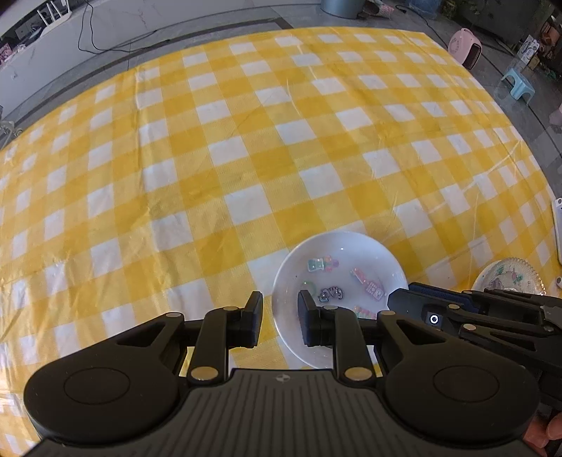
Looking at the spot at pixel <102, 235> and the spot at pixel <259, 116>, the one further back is the spot at pixel <259, 116>.
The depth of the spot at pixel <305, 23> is 40 inches.
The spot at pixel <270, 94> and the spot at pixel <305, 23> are 48 inches apart.
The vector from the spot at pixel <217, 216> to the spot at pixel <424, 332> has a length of 6 inches.
